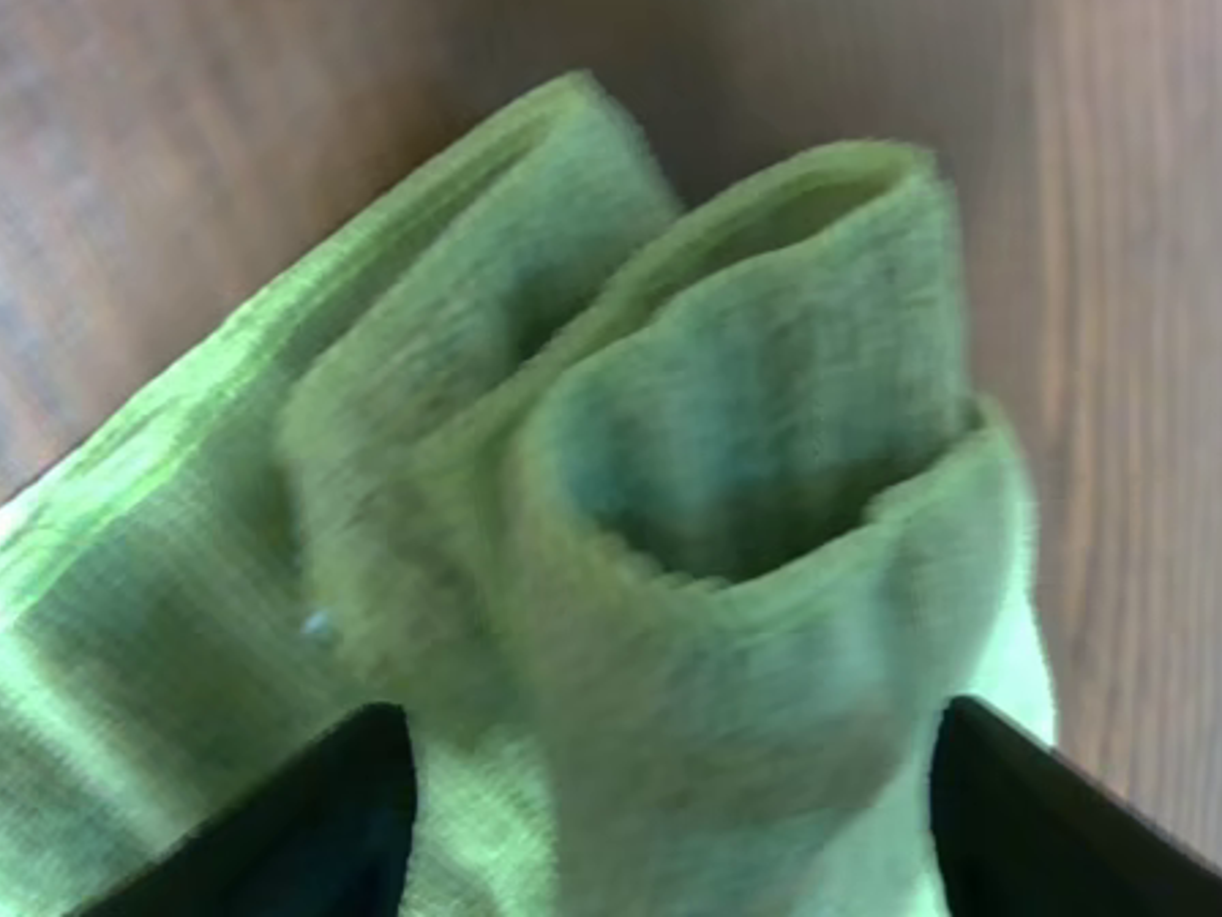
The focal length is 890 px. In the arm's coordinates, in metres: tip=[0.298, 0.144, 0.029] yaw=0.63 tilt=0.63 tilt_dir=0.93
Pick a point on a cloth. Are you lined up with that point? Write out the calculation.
Cloth: at (88, 680)
Going straight down, the gripper lands at: (648, 741)
Gap right in the picture ≈ -0.049 m
Gap up in the picture ≈ 0.011 m
Picture right, in the arm's axes = (cos(yaw), sin(yaw)) = (cos(0.63), sin(0.63)) = (0.808, 0.589)
Picture up, in the arm's axes = (-sin(yaw), cos(yaw)) = (-0.589, 0.808)
Move = gap right × picture right + gap up × picture up = -0.049 × (0.808, 0.589) + 0.011 × (-0.589, 0.808) = (-0.046, -0.020) m
Target = tip + move = (0.298, 0.144) + (-0.046, -0.020) = (0.252, 0.124) m
Distance to move = √((-0.046)² + (-0.020)²) = 0.050 m
Lined up (within 0.02 m)? 0.050 ≥ 0.02, so no
